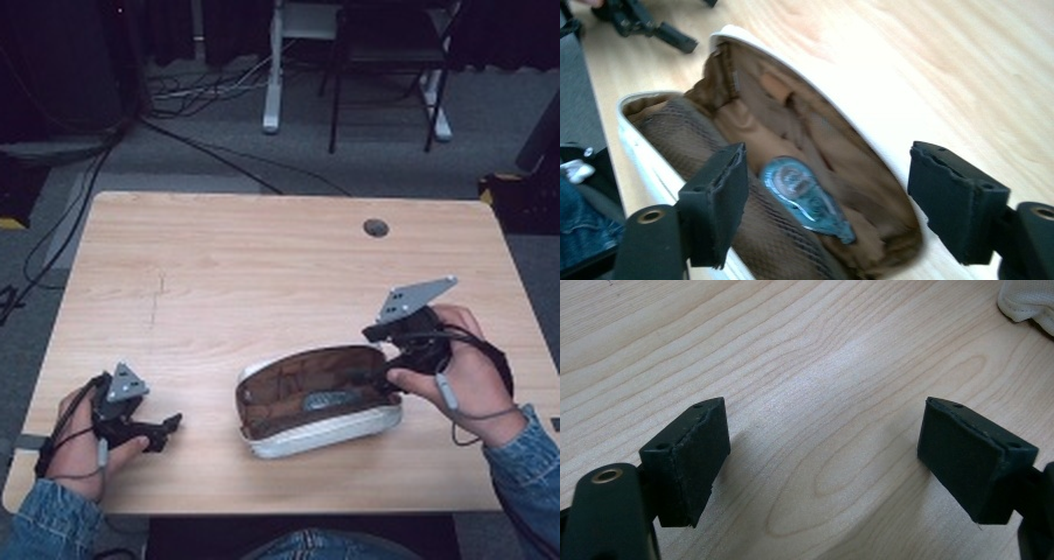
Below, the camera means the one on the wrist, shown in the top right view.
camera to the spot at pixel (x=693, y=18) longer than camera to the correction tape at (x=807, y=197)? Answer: yes
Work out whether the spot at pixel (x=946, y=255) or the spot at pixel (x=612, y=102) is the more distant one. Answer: The spot at pixel (x=612, y=102) is deeper.
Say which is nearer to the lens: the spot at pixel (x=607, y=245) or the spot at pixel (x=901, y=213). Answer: The spot at pixel (x=901, y=213) sits closer.
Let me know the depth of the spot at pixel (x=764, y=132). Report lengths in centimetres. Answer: I'd estimate 24.7 cm.
